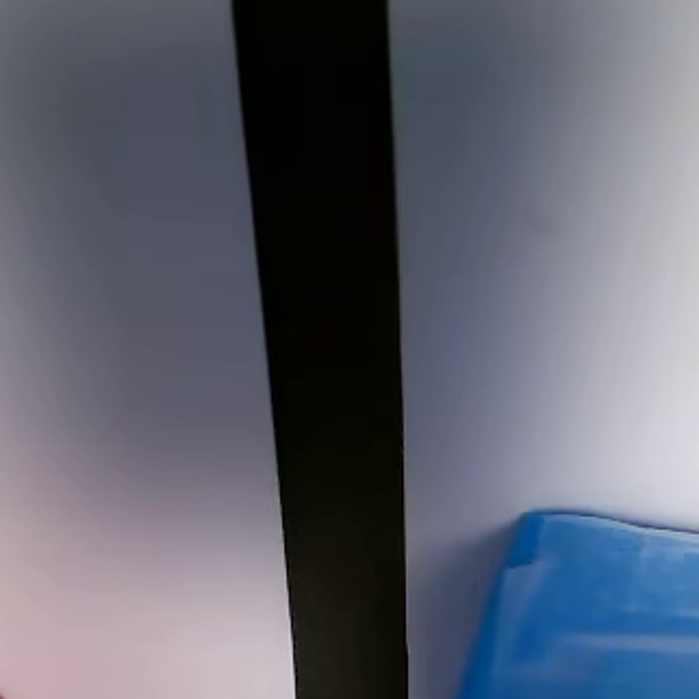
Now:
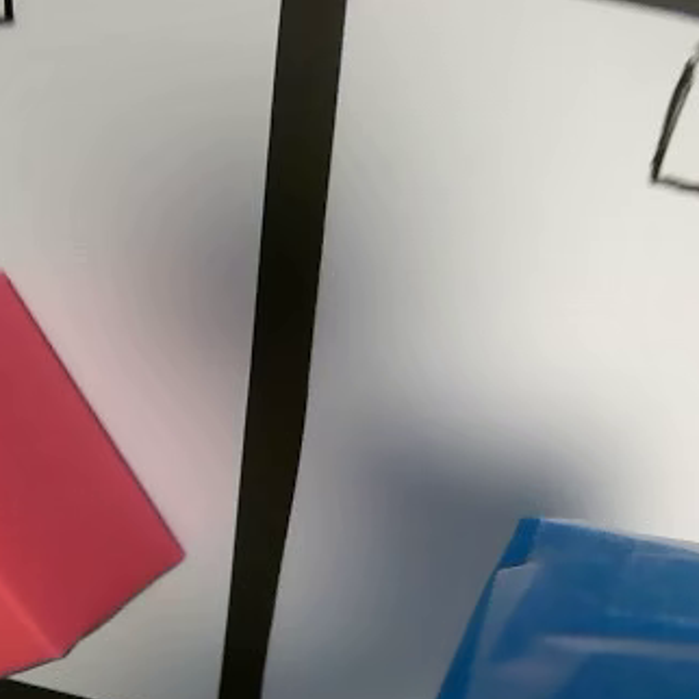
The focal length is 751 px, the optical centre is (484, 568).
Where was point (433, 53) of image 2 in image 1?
out of view
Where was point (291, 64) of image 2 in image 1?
out of view
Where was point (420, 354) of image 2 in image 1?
[34, 541]
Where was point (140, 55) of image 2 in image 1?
out of view
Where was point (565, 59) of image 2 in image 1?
out of view
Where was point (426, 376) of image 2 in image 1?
[62, 570]
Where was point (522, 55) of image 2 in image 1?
out of view
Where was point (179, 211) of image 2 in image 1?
out of view
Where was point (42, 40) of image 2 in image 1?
out of view
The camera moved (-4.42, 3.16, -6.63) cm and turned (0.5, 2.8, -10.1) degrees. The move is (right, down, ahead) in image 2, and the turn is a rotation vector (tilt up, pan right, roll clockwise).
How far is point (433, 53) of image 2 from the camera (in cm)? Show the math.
Match in image 1: out of view, so can't triangulate
Estimated depth ~ 12.6 cm
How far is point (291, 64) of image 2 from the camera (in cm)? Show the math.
Match in image 1: out of view, so can't triangulate
Estimated depth ~ 12.7 cm
